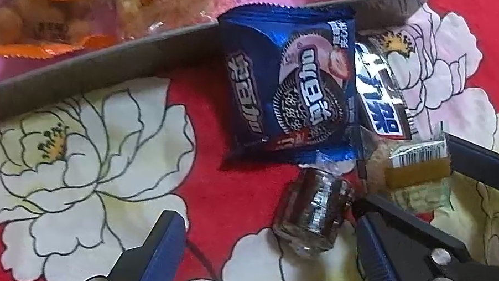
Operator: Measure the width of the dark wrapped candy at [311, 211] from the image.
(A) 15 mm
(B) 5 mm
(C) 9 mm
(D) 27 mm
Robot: D
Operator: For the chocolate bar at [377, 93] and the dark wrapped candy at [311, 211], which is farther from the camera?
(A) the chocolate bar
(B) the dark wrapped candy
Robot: A
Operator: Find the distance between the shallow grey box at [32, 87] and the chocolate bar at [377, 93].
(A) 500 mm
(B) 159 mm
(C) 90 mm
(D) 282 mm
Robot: B
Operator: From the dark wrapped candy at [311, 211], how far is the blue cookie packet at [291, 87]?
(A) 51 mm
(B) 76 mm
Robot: A
